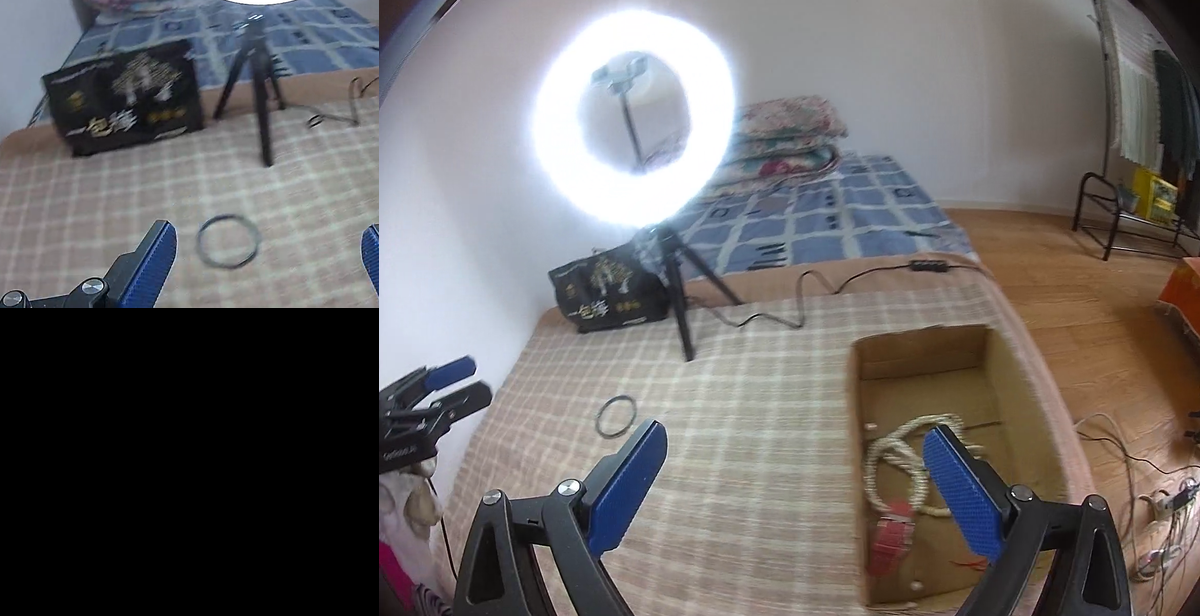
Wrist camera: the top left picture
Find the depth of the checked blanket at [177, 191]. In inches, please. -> It's about 15.7 inches away.
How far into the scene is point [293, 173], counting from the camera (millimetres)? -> Roughly 387 millimetres from the viewpoint.
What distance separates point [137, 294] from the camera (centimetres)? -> Its depth is about 8.3 centimetres.
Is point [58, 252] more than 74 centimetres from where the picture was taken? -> No.
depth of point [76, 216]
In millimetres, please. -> I'd estimate 393 millimetres.
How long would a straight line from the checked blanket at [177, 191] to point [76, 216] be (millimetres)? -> Approximately 148 millimetres.
